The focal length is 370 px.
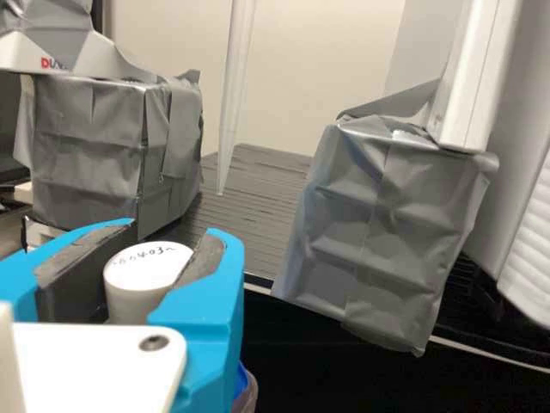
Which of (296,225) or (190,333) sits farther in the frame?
(296,225)

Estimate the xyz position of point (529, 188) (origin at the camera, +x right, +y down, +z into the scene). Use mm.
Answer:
(130, -10, 194)

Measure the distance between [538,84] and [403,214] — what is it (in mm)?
100

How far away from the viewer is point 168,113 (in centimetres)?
27.2

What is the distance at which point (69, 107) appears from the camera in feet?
0.837

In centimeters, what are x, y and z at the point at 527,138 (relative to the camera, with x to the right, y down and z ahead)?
(13.4, -3.7, 20.2)

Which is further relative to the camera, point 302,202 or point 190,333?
point 302,202

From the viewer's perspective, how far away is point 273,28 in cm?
85.1

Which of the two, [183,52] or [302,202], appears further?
[183,52]

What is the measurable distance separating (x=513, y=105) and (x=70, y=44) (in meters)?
0.285

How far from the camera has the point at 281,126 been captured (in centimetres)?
91.5

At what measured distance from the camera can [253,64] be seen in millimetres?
883

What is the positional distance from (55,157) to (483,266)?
0.957 feet

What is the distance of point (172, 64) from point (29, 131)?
2.358 ft

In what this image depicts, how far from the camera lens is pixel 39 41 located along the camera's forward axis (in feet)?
0.798

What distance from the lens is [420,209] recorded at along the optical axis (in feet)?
0.630

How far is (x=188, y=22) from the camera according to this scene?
0.879 metres

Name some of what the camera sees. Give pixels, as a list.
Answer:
- clear bottle (245, 391)
- white cap (148, 269)
